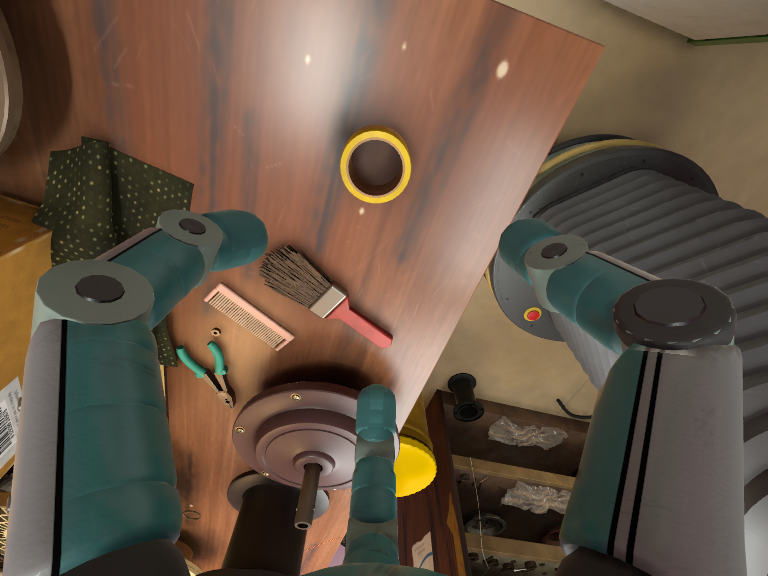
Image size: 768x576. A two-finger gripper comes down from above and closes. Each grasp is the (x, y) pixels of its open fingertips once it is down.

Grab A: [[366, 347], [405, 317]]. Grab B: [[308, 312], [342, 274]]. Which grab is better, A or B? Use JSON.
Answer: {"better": "B", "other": "off_balance"}

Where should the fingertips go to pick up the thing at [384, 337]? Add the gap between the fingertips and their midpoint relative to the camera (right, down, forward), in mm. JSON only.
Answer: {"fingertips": [[317, 320], [351, 276]], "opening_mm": 58, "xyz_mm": [-44, 10, 304]}

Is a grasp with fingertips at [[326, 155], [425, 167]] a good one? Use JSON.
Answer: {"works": true}

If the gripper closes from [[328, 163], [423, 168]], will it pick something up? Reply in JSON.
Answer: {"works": true}

